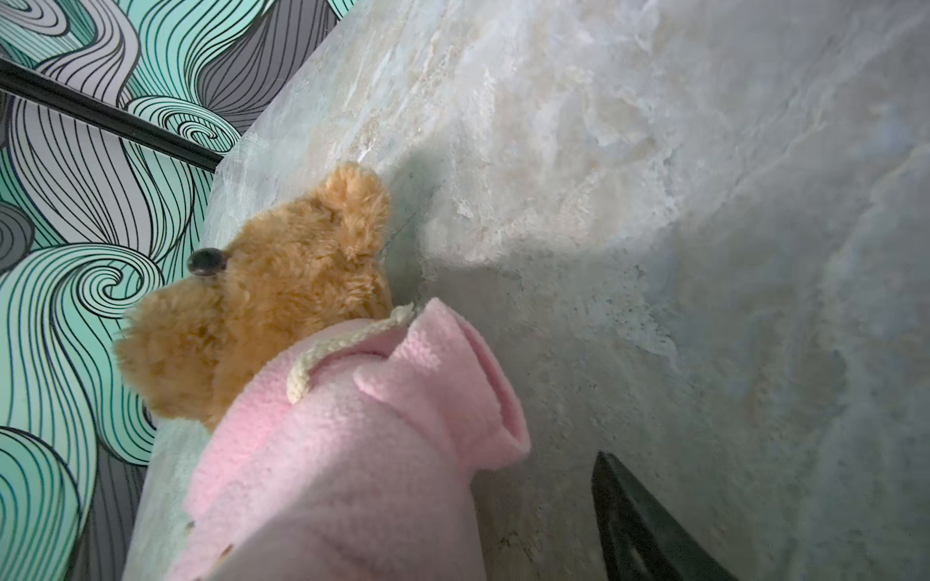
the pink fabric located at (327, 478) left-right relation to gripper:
left
